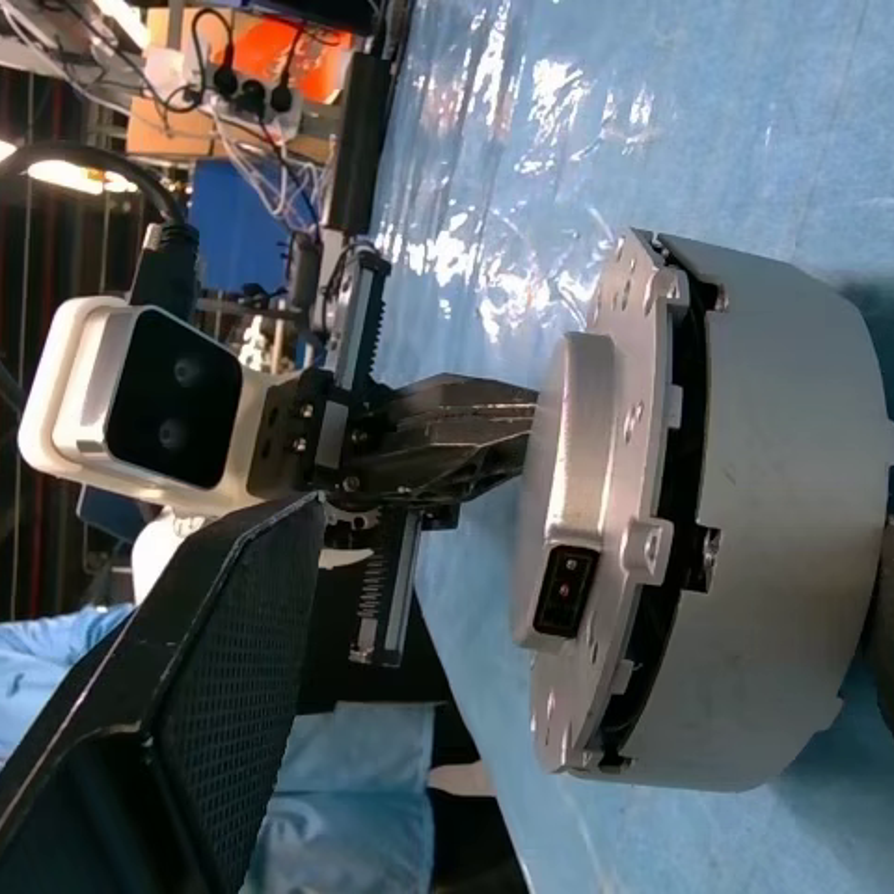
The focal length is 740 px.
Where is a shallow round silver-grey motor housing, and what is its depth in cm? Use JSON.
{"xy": [714, 451], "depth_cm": 8.3}
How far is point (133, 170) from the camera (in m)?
0.229
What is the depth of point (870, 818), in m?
0.104
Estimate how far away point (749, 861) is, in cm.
12.6
